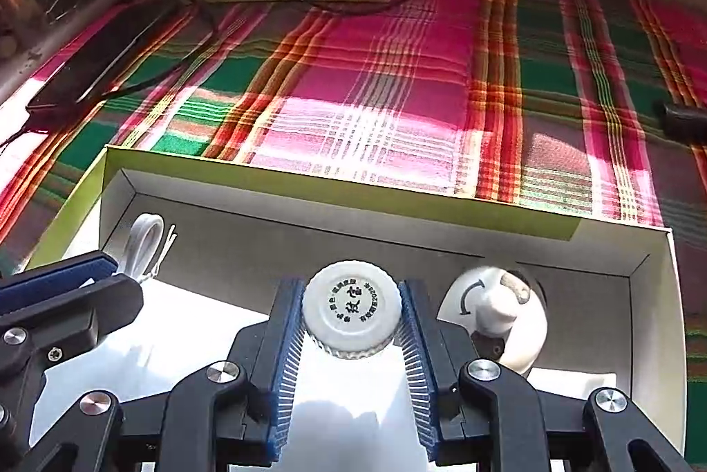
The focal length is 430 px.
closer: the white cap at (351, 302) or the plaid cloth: The white cap
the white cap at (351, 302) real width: 2.6 centimetres
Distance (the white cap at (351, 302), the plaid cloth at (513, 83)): 18.0 centimetres
